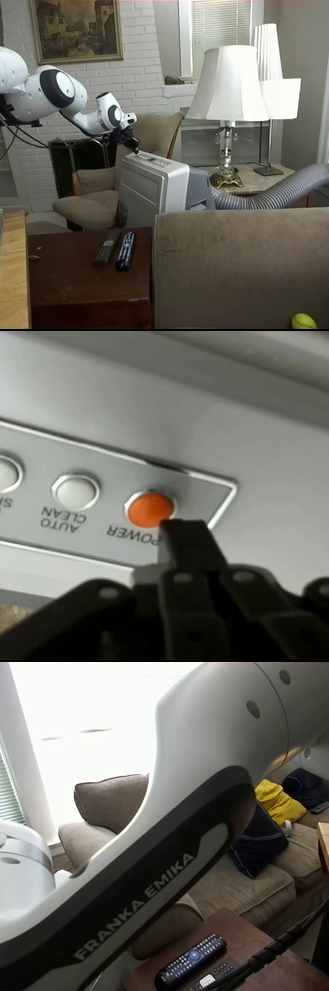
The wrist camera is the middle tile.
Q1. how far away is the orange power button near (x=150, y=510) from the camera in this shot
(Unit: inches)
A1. About 6.9 in from the camera.

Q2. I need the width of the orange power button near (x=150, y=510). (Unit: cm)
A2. Just about 1.7 cm.

